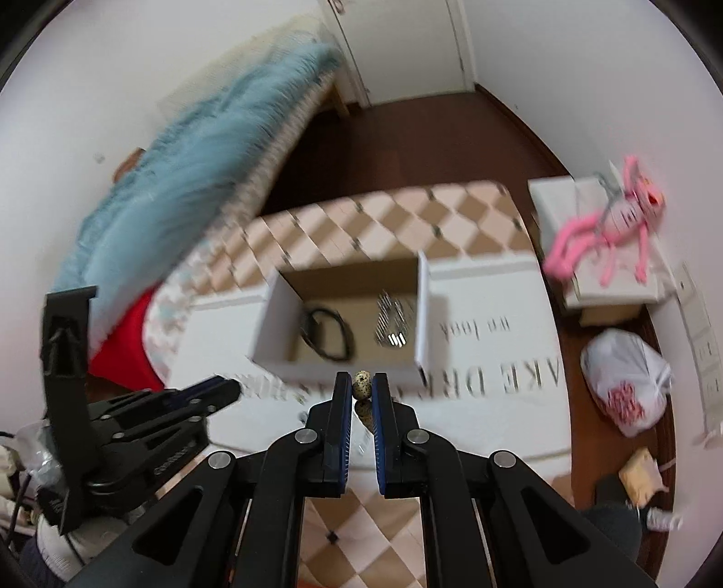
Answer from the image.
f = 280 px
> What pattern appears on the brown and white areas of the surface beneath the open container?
It bears a checkered pattern of diamond shapes.
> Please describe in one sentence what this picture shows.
A dark robotic gripper is positioned above a table surface on which an open container holds a black looped item and a silvery item, with a bed, a door and a pink plush toy visible in the surrounding room.
> Of the two, the spot at 255,199 and the box at 272,314, which one is farther back? Answer in a sentence.
Looking at the spot at 255,199 and the box at 272,314, the one further back is the spot at 255,199.
> Please tell me whether the spot at 380,347 or the spot at 430,497 is farther from the camera. Answer in a sentence.
Of the spot at 380,347 and the spot at 430,497, the more remote from the camera is the spot at 380,347.
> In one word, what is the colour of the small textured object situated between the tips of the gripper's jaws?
Tan
> Work out how far the spot at 559,384 is from the camera's viewpoint. In meters, please. Round it. Answer in a sentence.
The spot at 559,384 lies at roughly 0.23 meters from the camera.
